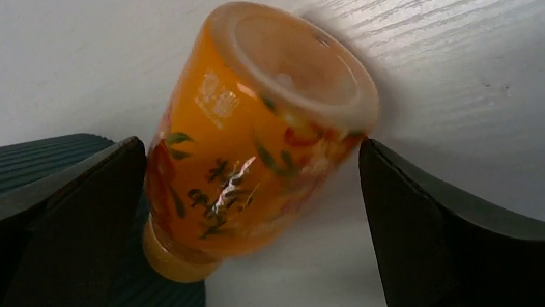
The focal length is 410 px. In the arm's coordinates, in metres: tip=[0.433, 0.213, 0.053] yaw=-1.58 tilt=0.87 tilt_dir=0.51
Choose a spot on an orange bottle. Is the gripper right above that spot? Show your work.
Orange bottle: pixel (273, 105)
Going straight down, the gripper lands at: (252, 148)
Gap right in the image: about 0.026 m
Gap up in the image: about 0.022 m
Image right, in the arm's axes = (cos(yaw), sin(yaw)) = (cos(-1.58), sin(-1.58)) = (-0.009, -1.000)
Image up, in the arm's axes = (-sin(yaw), cos(yaw)) = (1.000, -0.009)
Move = gap right * image right + gap up * image up = 0.026 * (-0.009, -1.000) + 0.022 * (1.000, -0.009) = (0.022, -0.026) m
Goal = tip + move = (0.433, 0.213) + (0.022, -0.026) = (0.455, 0.187) m
Distance to move = sqrt(0.022^2 + (-0.026)^2) = 0.034 m
Lined up (within 0.02 m)? 0.034 >= 0.02, so no
